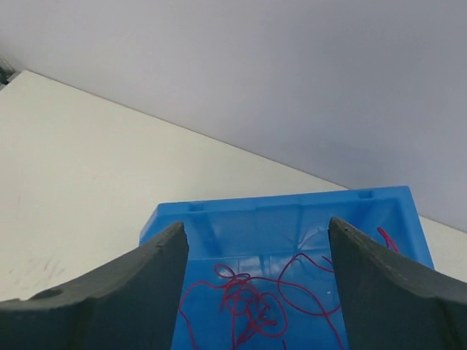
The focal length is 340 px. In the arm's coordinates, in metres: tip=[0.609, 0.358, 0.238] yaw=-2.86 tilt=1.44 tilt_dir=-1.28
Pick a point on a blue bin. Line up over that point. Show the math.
Blue bin: at (252, 234)
Where the gripper would land: (270, 318)
Error right in the picture ≈ -0.014 m
Error up in the picture ≈ 0.062 m
Picture right, in the arm's axes = (cos(yaw), sin(yaw)) = (cos(-2.86), sin(-2.86)) = (-0.961, -0.278)
Picture up, in the arm's axes = (-sin(yaw), cos(yaw)) = (0.278, -0.961)
Move = error right × picture right + error up × picture up = -0.014 × (-0.961, -0.278) + 0.062 × (0.278, -0.961) = (0.031, -0.056) m
Target = tip + move = (0.609, 0.358) + (0.031, -0.056) = (0.640, 0.302) m
Length of the move = √(0.031² + (-0.056)²) = 0.064 m
Lined up to begin with (within 0.02 m)? 0.064 ≥ 0.02, so no
